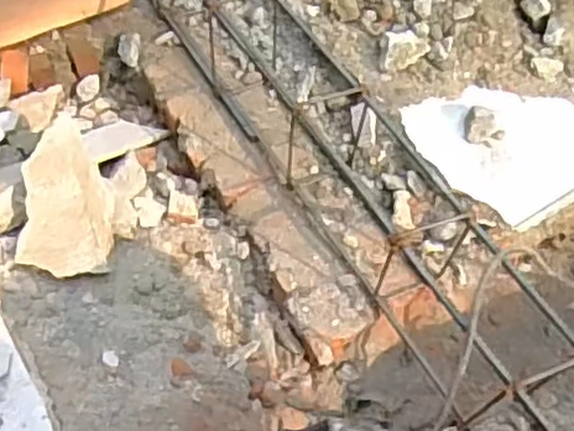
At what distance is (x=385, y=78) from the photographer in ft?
3.52

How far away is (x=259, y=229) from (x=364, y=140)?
0.19m

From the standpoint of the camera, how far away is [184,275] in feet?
3.32

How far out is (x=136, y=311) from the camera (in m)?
0.97

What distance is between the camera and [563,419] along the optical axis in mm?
882

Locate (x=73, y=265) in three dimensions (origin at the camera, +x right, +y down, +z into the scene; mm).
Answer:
(-270, 63, 948)

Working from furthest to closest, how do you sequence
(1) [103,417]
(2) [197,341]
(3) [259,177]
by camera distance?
(3) [259,177] > (2) [197,341] > (1) [103,417]

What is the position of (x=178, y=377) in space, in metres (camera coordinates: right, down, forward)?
(-0.132, 0.196, 0.915)

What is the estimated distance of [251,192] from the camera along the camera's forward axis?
40.98 inches

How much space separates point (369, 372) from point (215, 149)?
377 mm

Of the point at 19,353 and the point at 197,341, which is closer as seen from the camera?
the point at 19,353

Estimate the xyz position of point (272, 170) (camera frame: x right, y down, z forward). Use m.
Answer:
(-0.020, -0.063, 1.056)

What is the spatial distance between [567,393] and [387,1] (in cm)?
59.0

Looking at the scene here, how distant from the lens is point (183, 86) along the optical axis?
1138mm

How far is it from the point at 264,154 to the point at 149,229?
19.3 centimetres

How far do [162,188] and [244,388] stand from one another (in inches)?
12.79

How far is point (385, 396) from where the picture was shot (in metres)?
0.95

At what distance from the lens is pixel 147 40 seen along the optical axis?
1.19 m

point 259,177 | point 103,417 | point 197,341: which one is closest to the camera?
point 103,417

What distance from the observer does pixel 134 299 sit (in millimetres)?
979

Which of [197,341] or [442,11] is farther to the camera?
[442,11]

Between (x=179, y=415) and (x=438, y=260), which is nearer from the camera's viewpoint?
(x=179, y=415)

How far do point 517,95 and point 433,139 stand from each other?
0.471 ft
